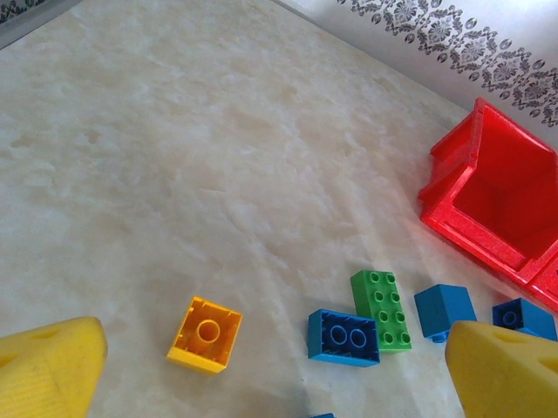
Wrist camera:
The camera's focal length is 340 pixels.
Question: Tell which is farther away: the blue brick located at <343, 336> or the orange brick located at <206, 333>.
Answer: the blue brick

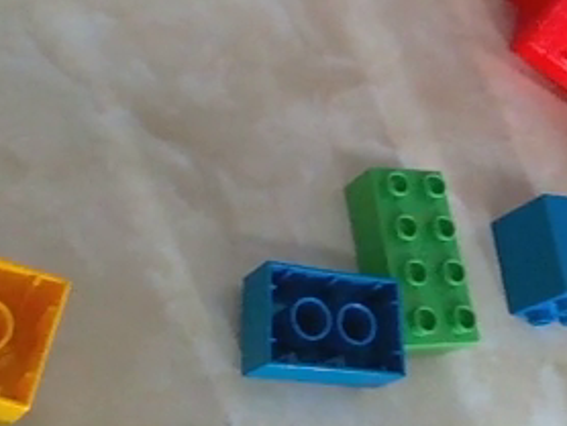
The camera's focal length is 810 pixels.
Question: Tell which is farther away: pixel <419, 11> or the studded green brick located at <415, 255>.
Answer: pixel <419, 11>

